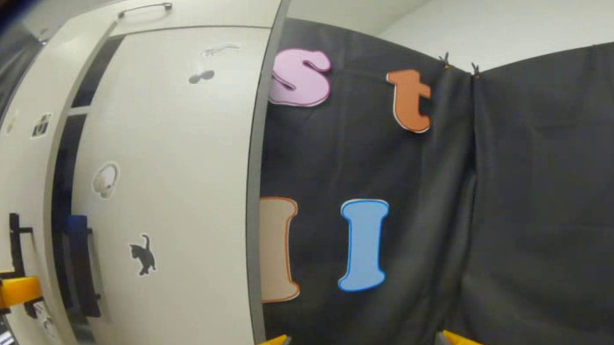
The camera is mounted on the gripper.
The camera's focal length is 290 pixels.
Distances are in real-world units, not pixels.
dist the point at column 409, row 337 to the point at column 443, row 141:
82.4 cm
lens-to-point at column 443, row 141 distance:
86.8 cm
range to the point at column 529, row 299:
56.6 cm
